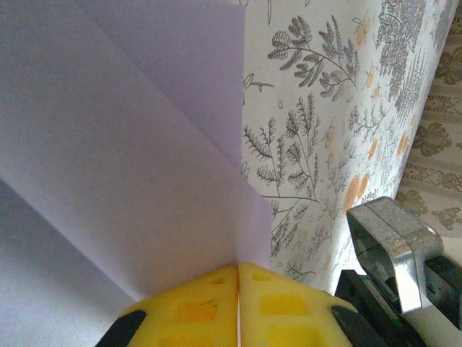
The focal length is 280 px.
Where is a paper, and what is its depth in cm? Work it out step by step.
Location: (103, 155)
Edges: (48, 220), (169, 100)
Size in pixels = sqrt((169 - 48)^2 + (220 - 100)^2) = 170 px
True size ≈ 4.0 cm
Distance = focal length * true size / size in pixels = 280 * 4.0 / 170 = 6.6 cm
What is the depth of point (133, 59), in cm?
6.4
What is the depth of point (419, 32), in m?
0.295
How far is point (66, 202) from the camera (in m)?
0.063
